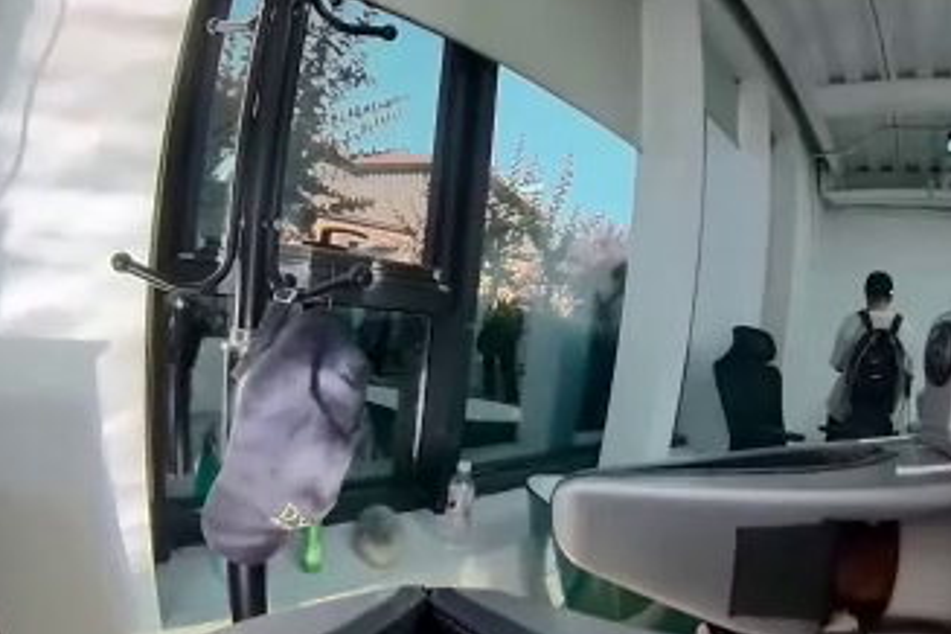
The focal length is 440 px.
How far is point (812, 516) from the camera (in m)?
0.063
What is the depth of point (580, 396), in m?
1.654
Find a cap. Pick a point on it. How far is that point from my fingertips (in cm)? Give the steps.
Where the fingertips would meet: pixel (444, 584), depth: about 11.0 cm
Cap: pixel (286, 446), depth: about 37.1 cm
Ahead = object depth - fingertip depth = 37.1 - 11.0 = 26.1 cm
Right of the fingertips: about -11.9 cm
Down from the fingertips: about 0.2 cm
Total distance = sqrt(ahead^2 + right^2 + down^2) = sqrt(26.1^2 + (-11.9)^2 + 0.2^2) = 28.7 cm
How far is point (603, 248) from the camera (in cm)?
154.1
